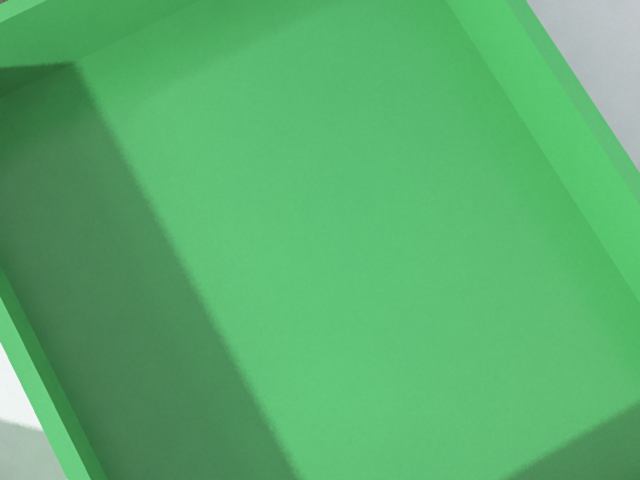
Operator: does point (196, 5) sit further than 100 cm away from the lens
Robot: No
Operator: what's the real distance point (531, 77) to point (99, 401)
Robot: Approximately 18.1 cm
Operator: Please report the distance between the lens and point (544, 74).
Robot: Approximately 41.7 cm
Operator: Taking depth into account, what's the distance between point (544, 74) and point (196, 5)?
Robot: Approximately 13.4 cm
